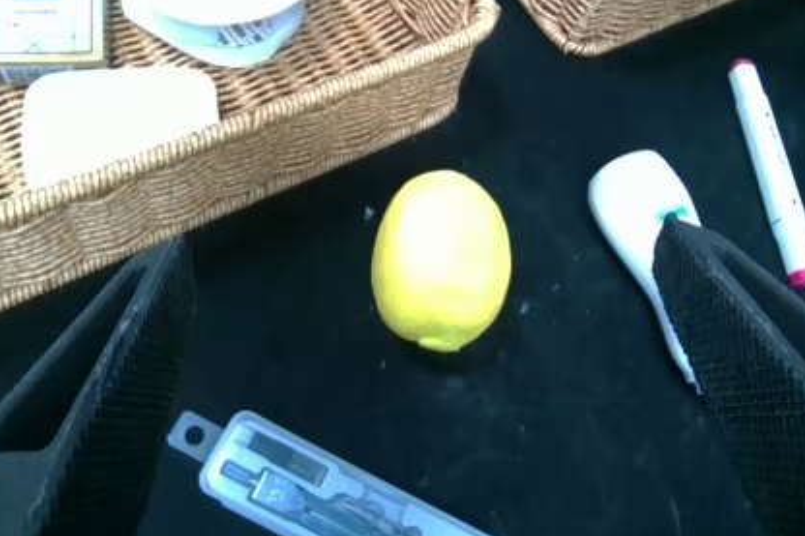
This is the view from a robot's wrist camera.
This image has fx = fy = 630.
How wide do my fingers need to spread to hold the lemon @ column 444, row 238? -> 5.8 centimeters
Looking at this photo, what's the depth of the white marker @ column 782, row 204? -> 35.4 centimeters
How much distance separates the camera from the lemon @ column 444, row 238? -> 25.7 centimeters
